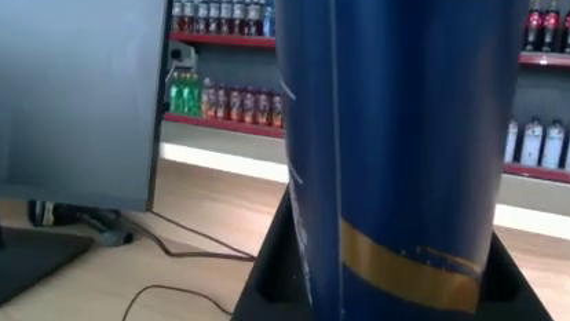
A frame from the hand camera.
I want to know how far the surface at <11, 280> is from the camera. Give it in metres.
The surface at <11, 280> sits about 0.481 metres away.

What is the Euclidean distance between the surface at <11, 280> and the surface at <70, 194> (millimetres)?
They're about 111 millimetres apart.

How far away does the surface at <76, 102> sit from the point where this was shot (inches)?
Looks like 18.2 inches.

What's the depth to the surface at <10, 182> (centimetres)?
The depth is 48.0 centimetres.

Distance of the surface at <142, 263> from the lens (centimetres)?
Maybe 54.1 centimetres.

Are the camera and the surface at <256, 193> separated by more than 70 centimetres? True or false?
False

